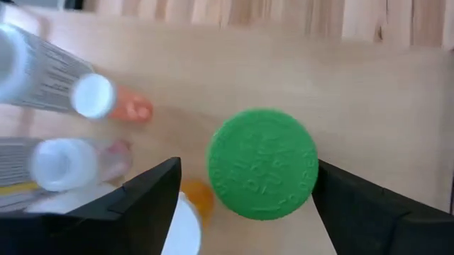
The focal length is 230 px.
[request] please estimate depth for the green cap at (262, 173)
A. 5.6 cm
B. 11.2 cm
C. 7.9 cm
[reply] C. 7.9 cm
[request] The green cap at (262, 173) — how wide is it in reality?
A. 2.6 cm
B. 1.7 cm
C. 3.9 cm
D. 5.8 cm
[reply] C. 3.9 cm
